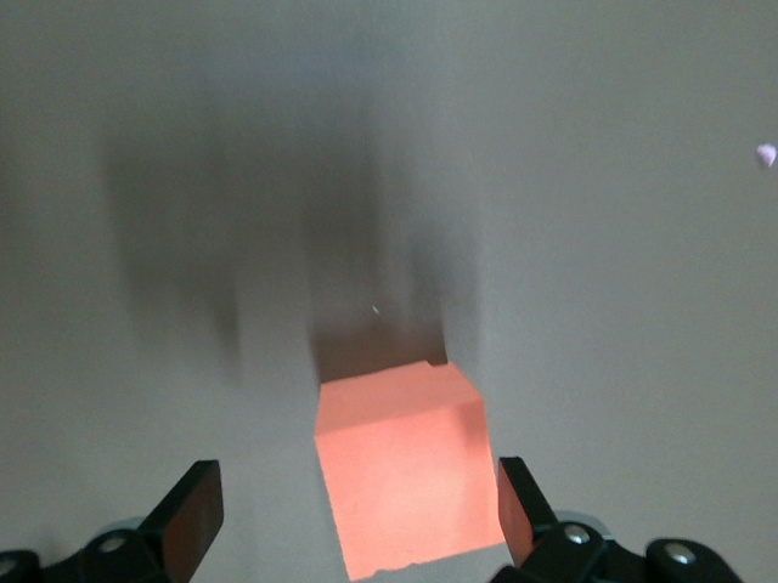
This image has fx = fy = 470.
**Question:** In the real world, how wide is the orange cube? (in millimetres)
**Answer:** about 63 mm

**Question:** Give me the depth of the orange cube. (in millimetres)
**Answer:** about 175 mm

